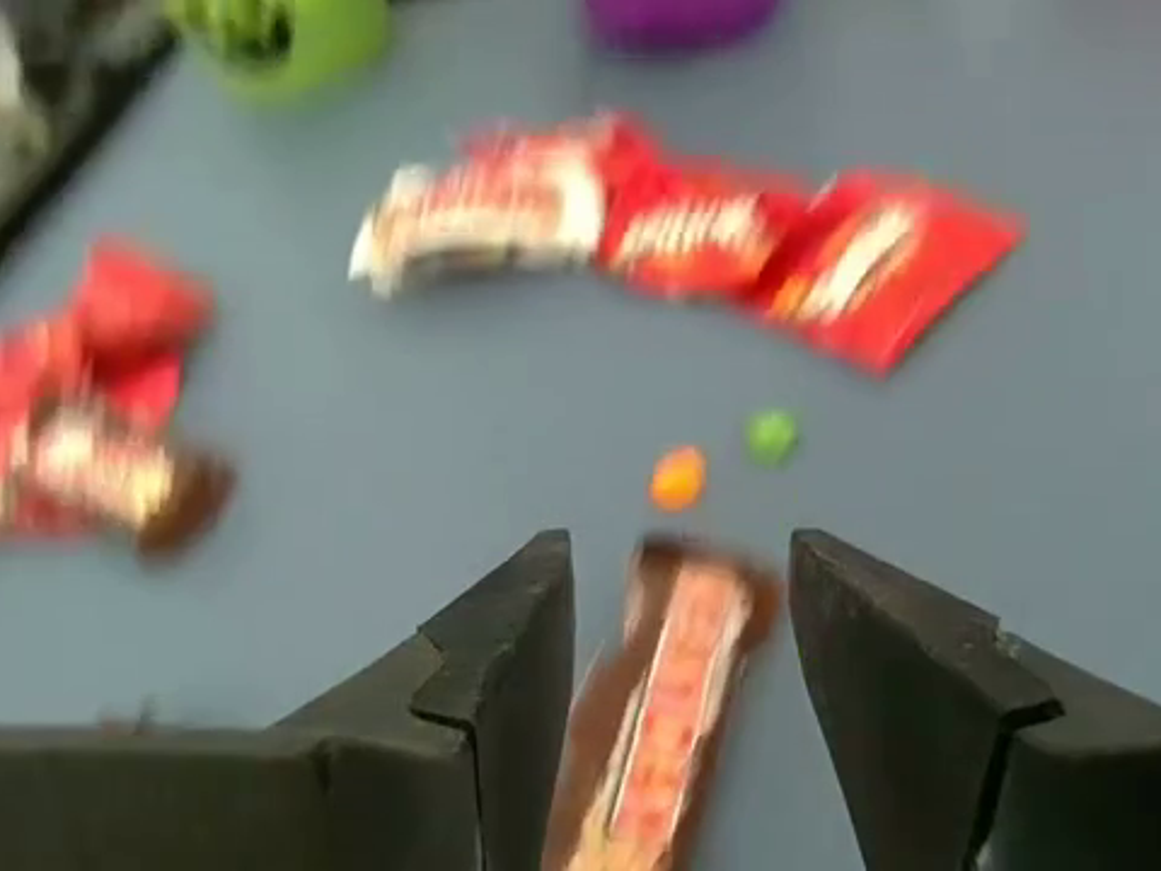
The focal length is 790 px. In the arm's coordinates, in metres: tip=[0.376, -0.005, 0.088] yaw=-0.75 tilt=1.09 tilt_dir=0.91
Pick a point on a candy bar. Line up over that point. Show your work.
Candy bar: pixel (663, 702)
Where the gripper would land: (729, 797)
Error right in the picture ≈ -0.012 m
Error up in the picture ≈ 0.014 m
Picture right, in the arm's axes = (cos(yaw), sin(yaw)) = (cos(-0.75), sin(-0.75)) = (0.732, -0.682)
Picture up, in the arm's axes = (-sin(yaw), cos(yaw)) = (0.682, 0.732)
Move = error right × picture right + error up × picture up = -0.012 × (0.732, -0.682) + 0.014 × (0.682, 0.732) = (0.001, 0.018) m
New position = tip + move = (0.376, -0.005) + (0.001, 0.018) = (0.377, 0.013) m
Distance to move = √(0.001² + 0.018²) = 0.018 m
Lined up before the move (within 0.02 m)? 0.018 < 0.02, so yes
